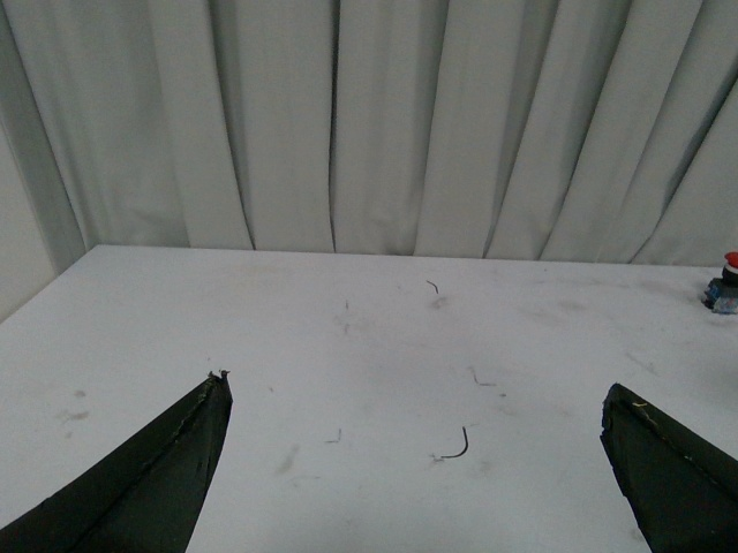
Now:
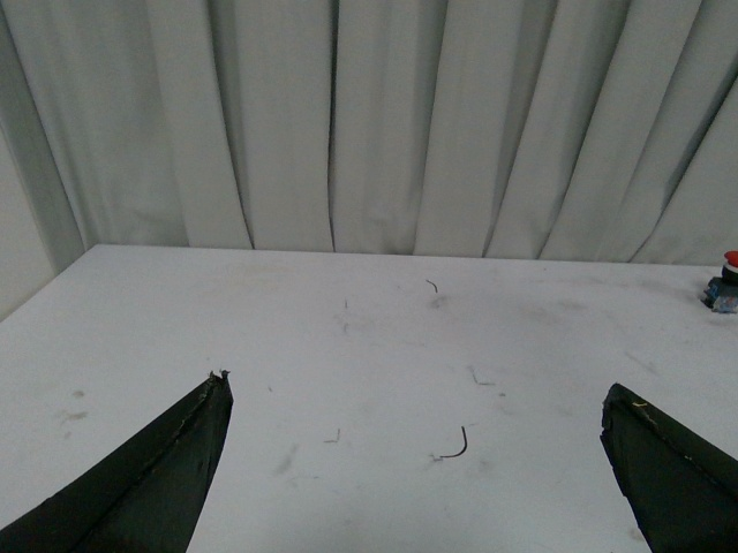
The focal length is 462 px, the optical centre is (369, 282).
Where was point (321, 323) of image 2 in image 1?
[321, 323]
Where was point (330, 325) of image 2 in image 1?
[331, 325]
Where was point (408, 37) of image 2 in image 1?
[410, 38]
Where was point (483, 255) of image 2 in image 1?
[484, 256]
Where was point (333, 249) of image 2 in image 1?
[334, 250]
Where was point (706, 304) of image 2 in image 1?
[706, 305]
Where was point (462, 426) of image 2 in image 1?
[463, 427]
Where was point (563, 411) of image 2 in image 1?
[563, 412]
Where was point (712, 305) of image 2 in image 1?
[712, 306]
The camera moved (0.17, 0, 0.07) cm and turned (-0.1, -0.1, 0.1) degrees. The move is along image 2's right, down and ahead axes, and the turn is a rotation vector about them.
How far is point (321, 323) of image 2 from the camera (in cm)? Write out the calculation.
In image 1: (321, 323)
Lens distortion: small
Without the rotation = (321, 323) rotated by (0.1, 0.1, -0.1) degrees = (322, 322)
Shift in x = 322 - 321 = 1 px, too small to triangulate
Depth ~ 54.8 cm
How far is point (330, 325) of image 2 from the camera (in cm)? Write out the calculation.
In image 1: (331, 325)
Lens distortion: small
Without the rotation = (331, 325) rotated by (0.1, 0.1, -0.1) degrees = (332, 324)
Shift in x = 332 - 330 = 2 px, too small to triangulate
Depth ~ 54.6 cm
